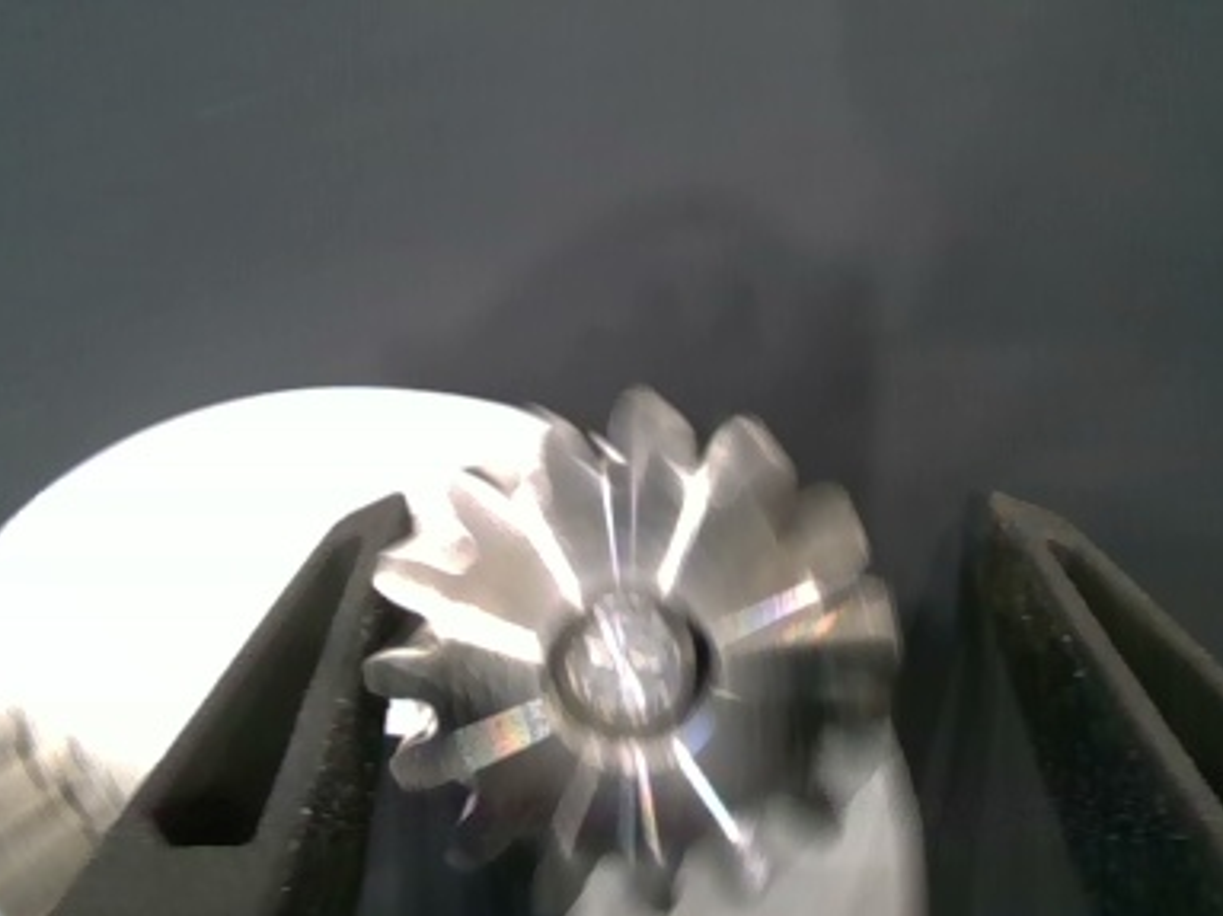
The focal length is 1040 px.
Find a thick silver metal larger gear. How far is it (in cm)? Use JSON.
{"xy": [656, 639], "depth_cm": 10.2}
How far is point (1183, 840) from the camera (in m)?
0.08
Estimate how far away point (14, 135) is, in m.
0.12
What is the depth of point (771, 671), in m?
0.10
